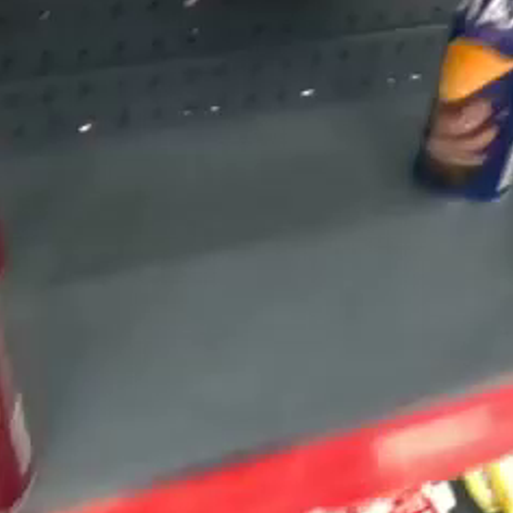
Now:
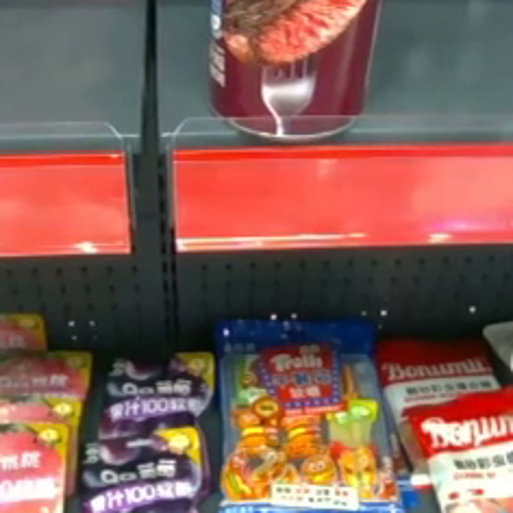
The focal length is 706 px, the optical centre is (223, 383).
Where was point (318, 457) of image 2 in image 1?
out of view
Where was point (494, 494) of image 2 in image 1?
out of view
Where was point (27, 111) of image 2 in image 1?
out of view
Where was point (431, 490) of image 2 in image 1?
out of view
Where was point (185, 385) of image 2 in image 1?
out of view
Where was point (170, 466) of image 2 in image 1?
out of view
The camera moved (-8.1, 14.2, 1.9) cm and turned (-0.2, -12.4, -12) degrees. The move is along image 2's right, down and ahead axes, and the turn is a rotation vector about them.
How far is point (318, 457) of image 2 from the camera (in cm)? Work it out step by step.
Match in image 1: out of view, so can't triangulate
Estimated depth ≈ 62.8 cm
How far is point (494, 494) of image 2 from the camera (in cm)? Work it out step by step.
Match in image 1: out of view, so can't triangulate
Estimated depth ≈ 61.6 cm
